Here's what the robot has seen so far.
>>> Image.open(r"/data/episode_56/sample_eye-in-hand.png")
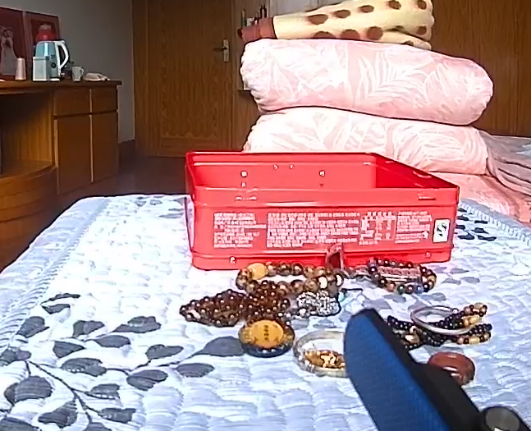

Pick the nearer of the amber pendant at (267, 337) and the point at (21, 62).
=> the amber pendant at (267, 337)
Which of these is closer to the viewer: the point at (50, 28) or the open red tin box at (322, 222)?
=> the open red tin box at (322, 222)
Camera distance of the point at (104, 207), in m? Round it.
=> 0.6 m
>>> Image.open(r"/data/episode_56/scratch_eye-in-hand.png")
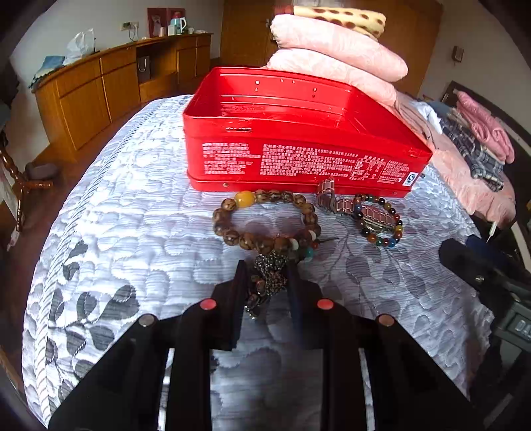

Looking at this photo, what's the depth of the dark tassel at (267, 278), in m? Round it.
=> 0.1 m
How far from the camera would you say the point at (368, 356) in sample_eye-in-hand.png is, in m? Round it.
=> 0.1 m
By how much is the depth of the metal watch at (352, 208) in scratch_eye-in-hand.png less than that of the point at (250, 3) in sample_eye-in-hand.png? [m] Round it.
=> 3.6 m
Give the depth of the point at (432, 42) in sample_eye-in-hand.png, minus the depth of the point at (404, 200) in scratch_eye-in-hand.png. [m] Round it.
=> 3.2 m
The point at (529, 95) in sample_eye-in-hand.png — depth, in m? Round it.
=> 3.4 m
